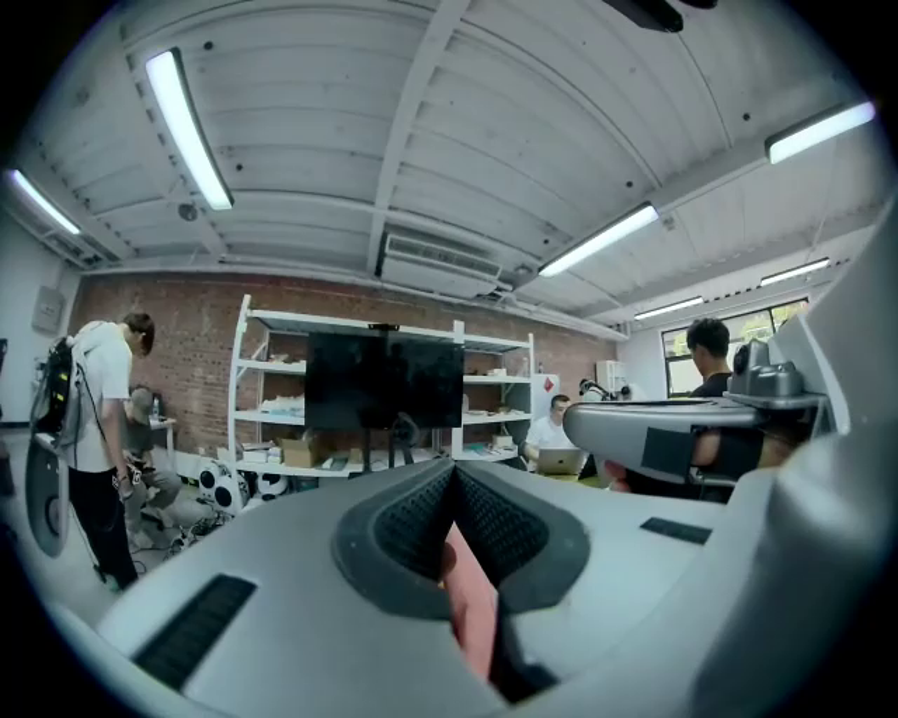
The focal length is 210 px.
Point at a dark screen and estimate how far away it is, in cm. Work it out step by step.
Location: (382, 382)
Endpoints: (305, 381), (462, 381)
Size in pixels = 462 - 305 = 157 px
Actual size ~ 120.4 cm
Distance = focal length * actual size / size in pixels = 210 * 120.4 / 157 = 161.0 cm
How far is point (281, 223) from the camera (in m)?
1.574
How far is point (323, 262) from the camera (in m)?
2.251
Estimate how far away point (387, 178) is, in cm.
119.8
